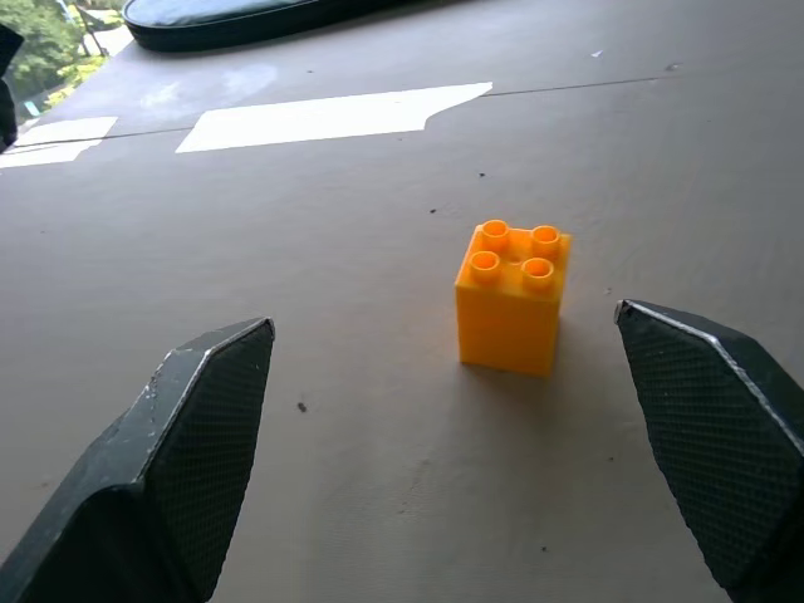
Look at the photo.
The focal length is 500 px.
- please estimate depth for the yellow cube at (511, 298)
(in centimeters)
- 13.6 centimeters
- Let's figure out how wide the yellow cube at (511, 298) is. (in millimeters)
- 29 millimeters
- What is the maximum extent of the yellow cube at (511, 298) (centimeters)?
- 4.3 centimeters
